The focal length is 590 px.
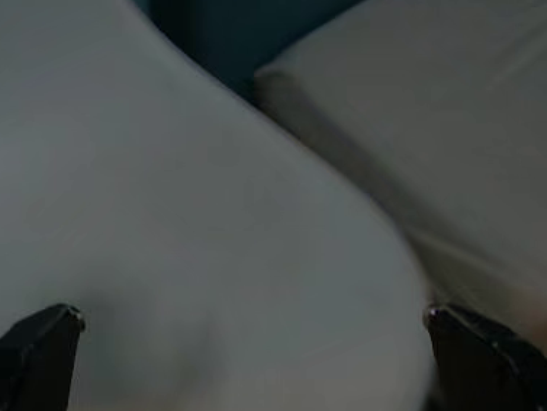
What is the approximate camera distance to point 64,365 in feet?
0.321

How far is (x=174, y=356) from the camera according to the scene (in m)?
0.374

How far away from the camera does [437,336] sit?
0.108 meters

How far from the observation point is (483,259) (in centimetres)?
47.4

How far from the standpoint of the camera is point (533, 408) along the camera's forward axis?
0.080 m

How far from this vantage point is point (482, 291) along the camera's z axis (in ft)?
1.552

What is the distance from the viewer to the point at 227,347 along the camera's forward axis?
1.245ft

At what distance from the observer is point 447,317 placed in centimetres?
10.7

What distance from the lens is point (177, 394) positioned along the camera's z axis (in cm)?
36.0
